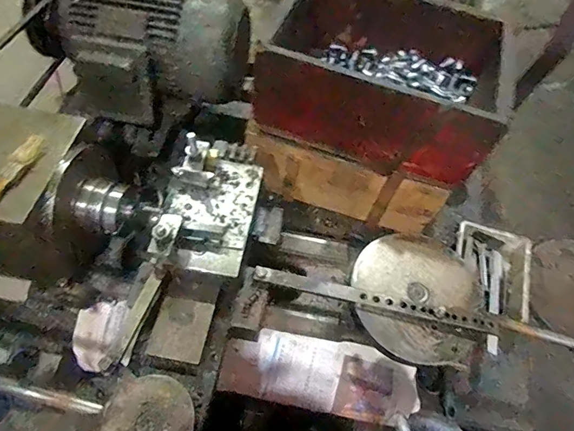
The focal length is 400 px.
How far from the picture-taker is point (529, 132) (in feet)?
7.000

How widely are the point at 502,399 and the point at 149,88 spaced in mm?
766

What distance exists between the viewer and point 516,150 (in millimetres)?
2072

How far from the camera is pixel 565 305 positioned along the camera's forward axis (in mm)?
1560

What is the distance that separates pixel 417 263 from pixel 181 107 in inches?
19.71

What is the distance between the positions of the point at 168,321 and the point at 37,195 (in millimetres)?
211

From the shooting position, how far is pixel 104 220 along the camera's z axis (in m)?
0.493

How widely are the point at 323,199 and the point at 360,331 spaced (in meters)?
0.295

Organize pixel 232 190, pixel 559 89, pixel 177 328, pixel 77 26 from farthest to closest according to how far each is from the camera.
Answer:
1. pixel 559 89
2. pixel 77 26
3. pixel 232 190
4. pixel 177 328

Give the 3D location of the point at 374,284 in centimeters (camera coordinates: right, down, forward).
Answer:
(12.4, 9.9, 57.6)

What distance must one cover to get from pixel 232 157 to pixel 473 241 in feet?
1.559

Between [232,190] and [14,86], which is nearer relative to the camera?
[232,190]

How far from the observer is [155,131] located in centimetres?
75.3

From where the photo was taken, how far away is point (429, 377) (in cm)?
64.9

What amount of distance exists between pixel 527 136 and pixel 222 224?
2070mm

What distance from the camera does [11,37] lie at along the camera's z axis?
0.649 metres

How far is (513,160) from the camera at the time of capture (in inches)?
81.26

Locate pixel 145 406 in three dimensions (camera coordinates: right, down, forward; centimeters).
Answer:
(-15.9, 21.4, 45.0)

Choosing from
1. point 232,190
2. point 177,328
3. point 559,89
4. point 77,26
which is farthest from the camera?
point 559,89

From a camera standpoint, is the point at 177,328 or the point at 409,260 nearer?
the point at 177,328

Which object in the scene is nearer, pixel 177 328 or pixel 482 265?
pixel 177 328

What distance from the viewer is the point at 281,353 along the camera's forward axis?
63.1 centimetres

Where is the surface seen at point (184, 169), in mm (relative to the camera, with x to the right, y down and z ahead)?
(-142, -63, 555)
